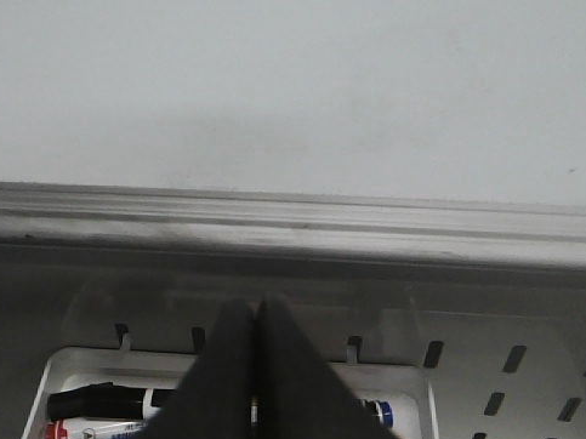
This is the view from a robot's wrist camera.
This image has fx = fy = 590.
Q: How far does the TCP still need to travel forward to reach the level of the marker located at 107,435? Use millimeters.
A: roughly 133mm
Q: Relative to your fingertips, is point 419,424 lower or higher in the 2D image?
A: lower
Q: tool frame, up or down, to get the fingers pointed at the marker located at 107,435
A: down
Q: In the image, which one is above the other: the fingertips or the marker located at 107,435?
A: the fingertips
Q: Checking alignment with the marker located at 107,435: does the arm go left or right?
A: left
